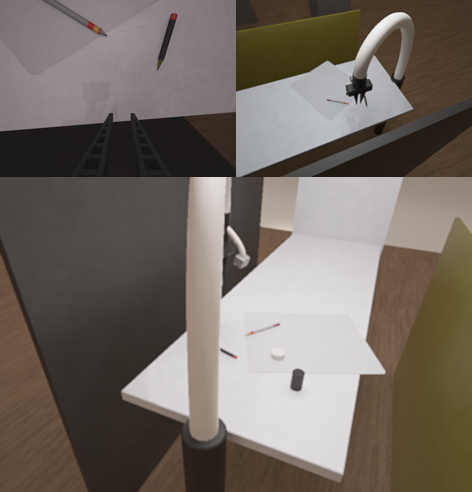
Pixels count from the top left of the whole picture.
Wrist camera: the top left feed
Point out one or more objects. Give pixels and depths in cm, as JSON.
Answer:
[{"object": "pen", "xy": [167, 39], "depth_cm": 19.9}]

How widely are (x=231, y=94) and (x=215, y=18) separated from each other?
0.15 m

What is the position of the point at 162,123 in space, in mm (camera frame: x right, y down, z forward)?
(223, 176, 600)

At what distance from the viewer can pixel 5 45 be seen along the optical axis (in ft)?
0.68

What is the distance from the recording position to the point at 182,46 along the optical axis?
0.21 metres

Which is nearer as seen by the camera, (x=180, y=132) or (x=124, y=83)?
(x=124, y=83)

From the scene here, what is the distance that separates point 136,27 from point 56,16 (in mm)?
125

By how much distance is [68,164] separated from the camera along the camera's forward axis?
0.42m

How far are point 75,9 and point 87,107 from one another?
0.545 feet

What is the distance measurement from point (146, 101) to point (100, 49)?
0.430ft

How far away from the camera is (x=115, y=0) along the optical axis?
0.619 ft

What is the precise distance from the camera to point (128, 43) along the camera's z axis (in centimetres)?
21.0

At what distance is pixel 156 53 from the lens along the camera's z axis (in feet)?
0.71

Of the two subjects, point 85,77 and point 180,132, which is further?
point 180,132

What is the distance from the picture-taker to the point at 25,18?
19.4cm

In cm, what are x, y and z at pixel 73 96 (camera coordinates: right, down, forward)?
(-8.6, 1.6, 23.7)

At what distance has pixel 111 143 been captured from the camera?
0.51 meters
